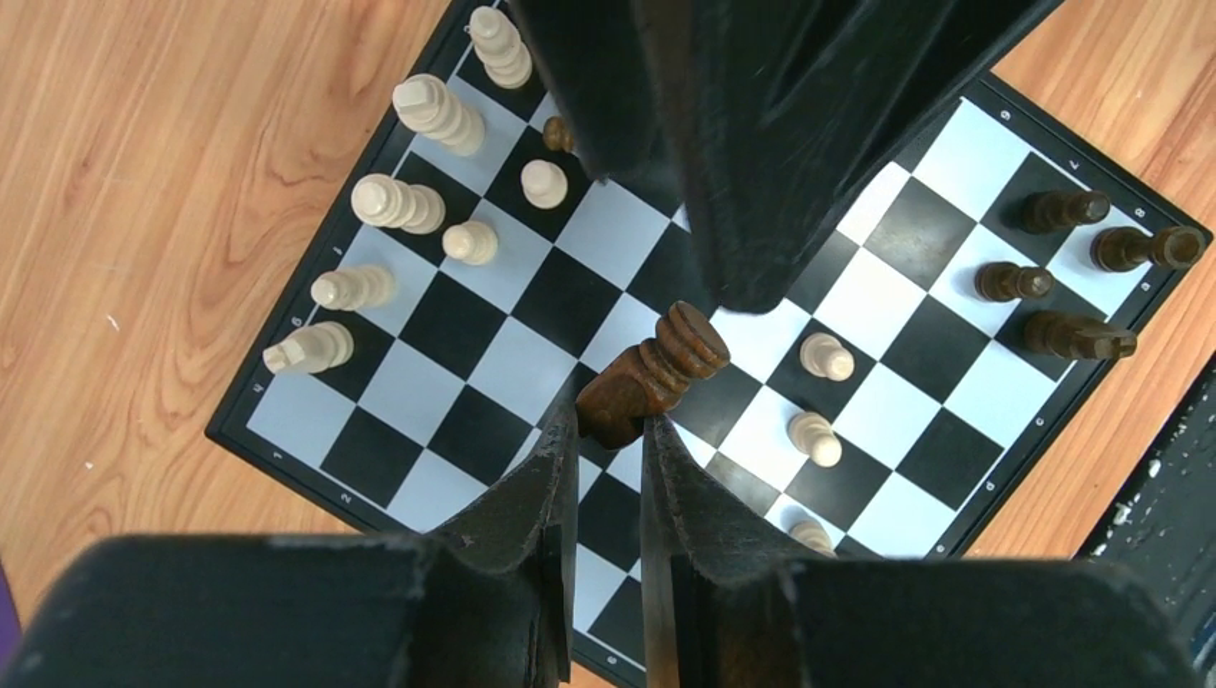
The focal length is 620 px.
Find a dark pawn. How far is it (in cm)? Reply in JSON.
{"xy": [1007, 283], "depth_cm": 22.1}
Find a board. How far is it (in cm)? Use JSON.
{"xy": [395, 433], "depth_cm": 24.5}
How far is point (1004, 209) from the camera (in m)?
0.23
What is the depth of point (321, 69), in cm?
24.1
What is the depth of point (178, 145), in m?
0.24
